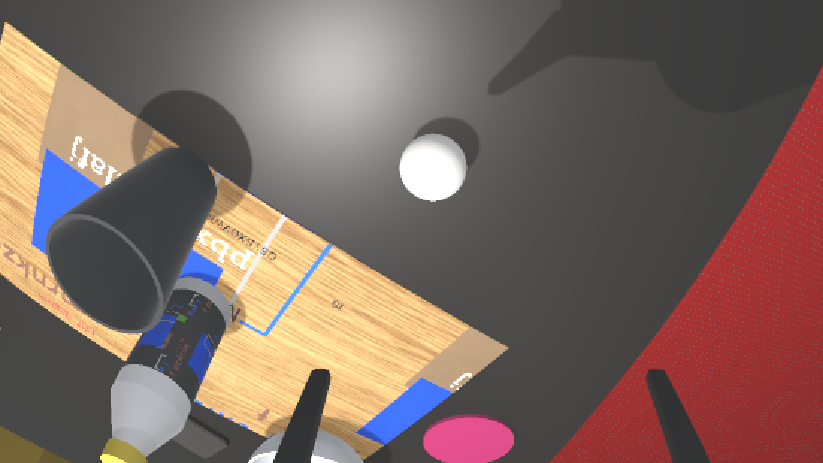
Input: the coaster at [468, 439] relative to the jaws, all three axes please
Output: 0.6 cm left, 30.3 cm down and 19.0 cm forward to reach the coaster.
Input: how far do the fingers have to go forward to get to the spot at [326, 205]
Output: Something like 17.9 cm.
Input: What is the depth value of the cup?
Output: Estimated at 22.5 cm.
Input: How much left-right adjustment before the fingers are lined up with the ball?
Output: Approximately 2.7 cm left.
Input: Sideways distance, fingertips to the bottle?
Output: 21.0 cm left.
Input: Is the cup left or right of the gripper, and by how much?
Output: Probably 17.7 cm left.
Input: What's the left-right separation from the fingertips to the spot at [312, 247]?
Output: 11.8 cm left.
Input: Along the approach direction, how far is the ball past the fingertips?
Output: 14.2 cm along the approach axis.
